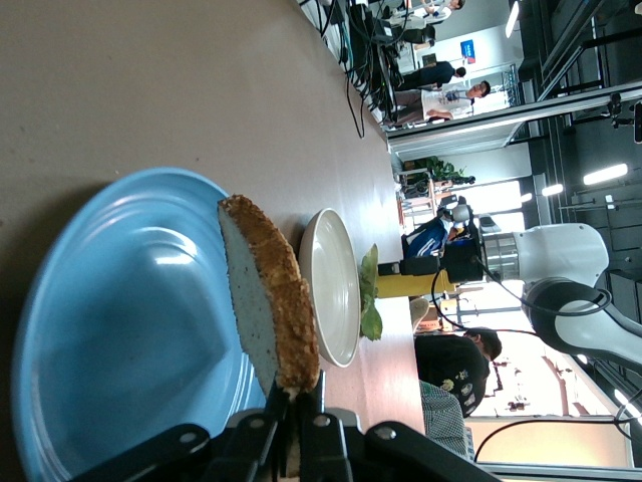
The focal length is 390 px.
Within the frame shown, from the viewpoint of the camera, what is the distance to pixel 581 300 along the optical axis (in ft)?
1.773

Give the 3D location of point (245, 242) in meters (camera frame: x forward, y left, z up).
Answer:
(0.146, 0.030, 0.001)

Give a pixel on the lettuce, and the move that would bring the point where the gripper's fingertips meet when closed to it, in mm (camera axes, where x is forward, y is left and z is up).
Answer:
(370, 291), offset (535, -94, -21)

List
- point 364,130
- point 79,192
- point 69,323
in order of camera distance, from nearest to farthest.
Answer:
point 69,323
point 79,192
point 364,130

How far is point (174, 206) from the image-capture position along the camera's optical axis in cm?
23.3

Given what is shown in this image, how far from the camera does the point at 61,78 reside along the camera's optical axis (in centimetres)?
18.4

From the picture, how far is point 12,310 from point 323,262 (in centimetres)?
37.8

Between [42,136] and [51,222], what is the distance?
0.128ft

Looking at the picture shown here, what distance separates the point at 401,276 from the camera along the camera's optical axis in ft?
2.390

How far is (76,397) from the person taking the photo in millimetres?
159

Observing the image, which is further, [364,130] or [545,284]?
[364,130]

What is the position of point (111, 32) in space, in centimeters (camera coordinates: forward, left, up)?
(21.8, 12.0, 12.0)

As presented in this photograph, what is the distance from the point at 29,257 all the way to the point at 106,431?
8.2 cm

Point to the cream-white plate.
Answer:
(338, 287)

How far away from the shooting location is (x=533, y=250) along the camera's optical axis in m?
0.591

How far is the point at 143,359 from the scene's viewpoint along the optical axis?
0.193m

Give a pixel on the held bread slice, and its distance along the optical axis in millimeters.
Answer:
(268, 293), 132 millimeters

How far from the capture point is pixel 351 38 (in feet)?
2.900

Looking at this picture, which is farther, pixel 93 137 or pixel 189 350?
pixel 189 350

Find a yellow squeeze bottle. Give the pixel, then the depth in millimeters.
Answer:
(413, 284), 719 millimeters

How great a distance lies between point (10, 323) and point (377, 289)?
2.095 ft

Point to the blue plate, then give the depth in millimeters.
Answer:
(111, 332), 178 millimeters
